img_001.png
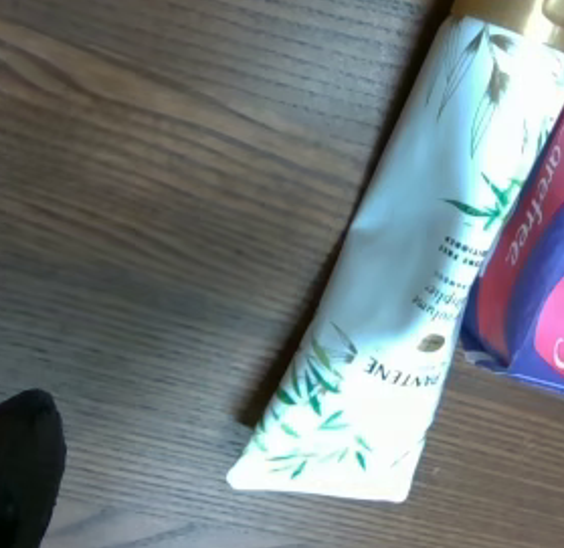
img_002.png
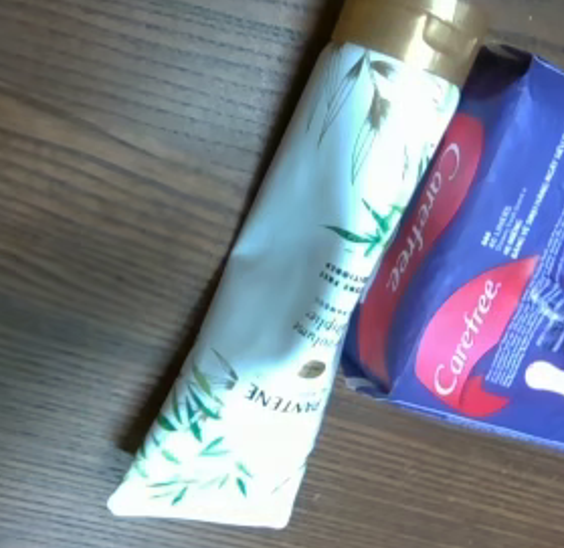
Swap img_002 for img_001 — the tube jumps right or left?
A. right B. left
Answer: A.
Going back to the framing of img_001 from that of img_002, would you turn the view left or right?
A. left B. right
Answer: A.
